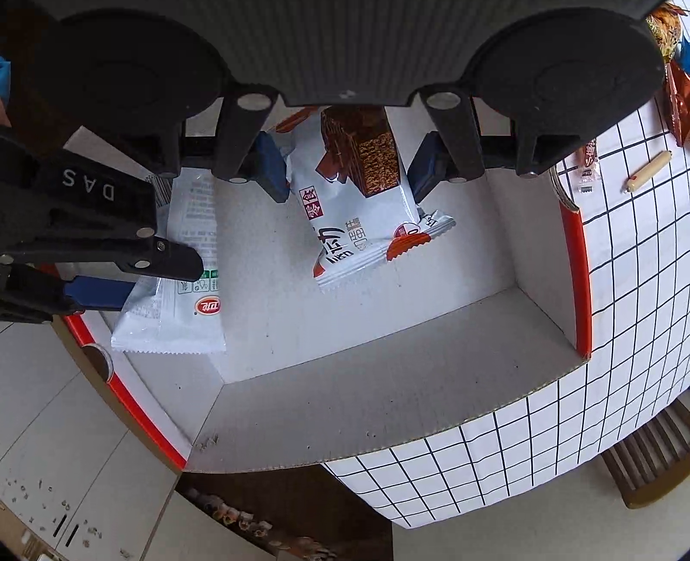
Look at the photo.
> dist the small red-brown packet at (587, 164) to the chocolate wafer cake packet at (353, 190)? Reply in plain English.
The small red-brown packet at (587, 164) and the chocolate wafer cake packet at (353, 190) sit about 191 mm from each other.
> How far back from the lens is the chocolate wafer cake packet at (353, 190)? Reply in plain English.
From where the picture was taken, the chocolate wafer cake packet at (353, 190) is about 131 mm away.
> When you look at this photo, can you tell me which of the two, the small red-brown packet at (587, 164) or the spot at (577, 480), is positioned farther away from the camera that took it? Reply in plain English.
Depth comparison of the small red-brown packet at (587, 164) and the spot at (577, 480): the farther is the spot at (577, 480).
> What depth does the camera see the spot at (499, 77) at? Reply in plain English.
From the viewpoint of this photo, the spot at (499, 77) is 48 mm away.
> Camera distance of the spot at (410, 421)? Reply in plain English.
The estimated depth of the spot at (410, 421) from the camera is 159 mm.
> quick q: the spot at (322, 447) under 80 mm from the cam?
No.
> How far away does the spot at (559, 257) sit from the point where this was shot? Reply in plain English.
Relative to the camera, the spot at (559, 257) sits at a depth of 133 mm.
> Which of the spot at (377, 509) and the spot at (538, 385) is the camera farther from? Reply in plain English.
Looking at the spot at (377, 509) and the spot at (538, 385), the one further back is the spot at (377, 509).
